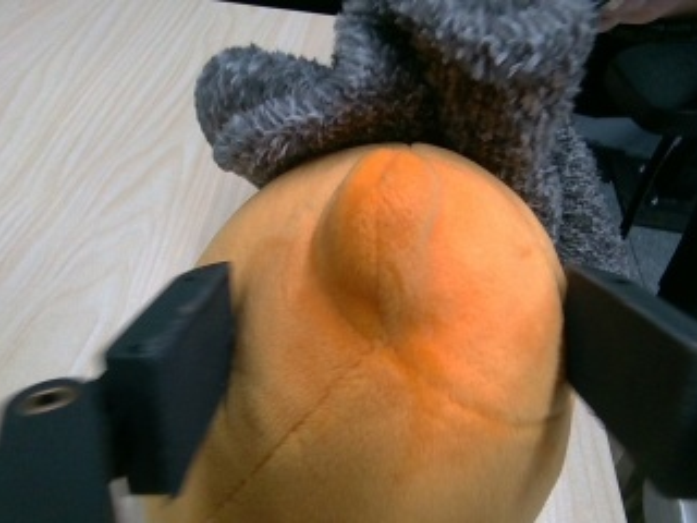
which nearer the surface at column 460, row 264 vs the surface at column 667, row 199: surface at column 460, row 264
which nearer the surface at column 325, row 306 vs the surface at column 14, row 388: surface at column 325, row 306
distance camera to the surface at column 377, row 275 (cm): 8
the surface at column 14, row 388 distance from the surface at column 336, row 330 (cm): 18
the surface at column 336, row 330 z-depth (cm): 8
